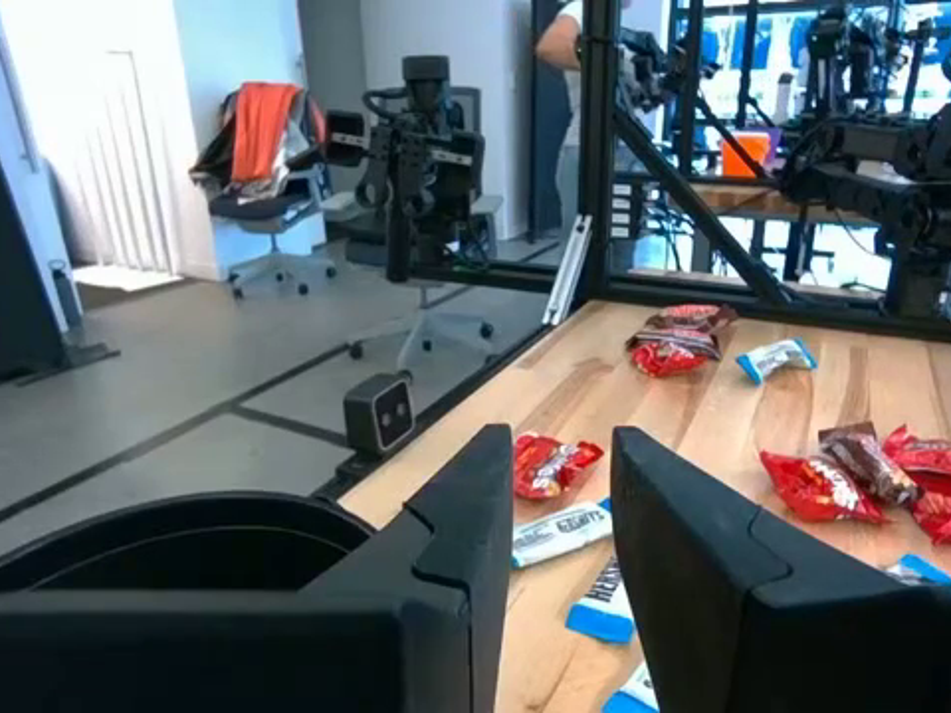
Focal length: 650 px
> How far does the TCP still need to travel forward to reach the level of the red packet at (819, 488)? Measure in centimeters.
24.6
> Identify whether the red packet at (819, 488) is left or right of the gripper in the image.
right
